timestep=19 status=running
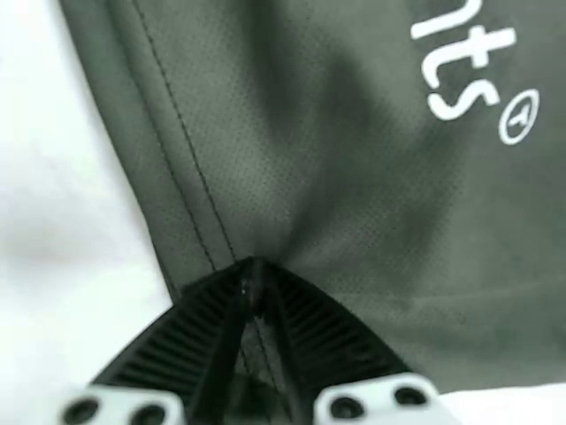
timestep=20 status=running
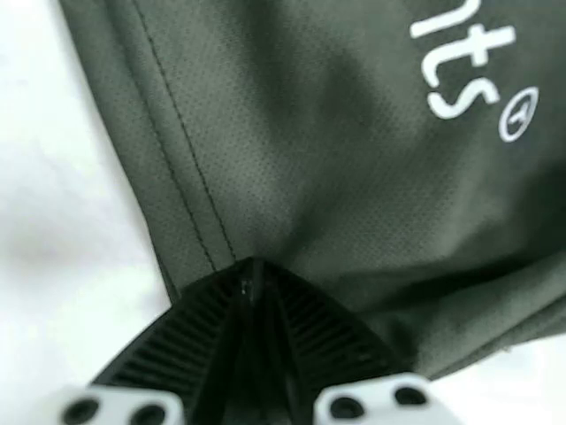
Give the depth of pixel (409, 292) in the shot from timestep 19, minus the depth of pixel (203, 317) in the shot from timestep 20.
23 mm.
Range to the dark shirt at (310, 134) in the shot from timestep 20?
Around 104 mm.
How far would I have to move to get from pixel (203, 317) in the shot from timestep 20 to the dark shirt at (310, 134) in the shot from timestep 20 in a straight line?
Around 54 mm.
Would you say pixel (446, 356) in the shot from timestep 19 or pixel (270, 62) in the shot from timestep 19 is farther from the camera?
Pixel (446, 356) in the shot from timestep 19.
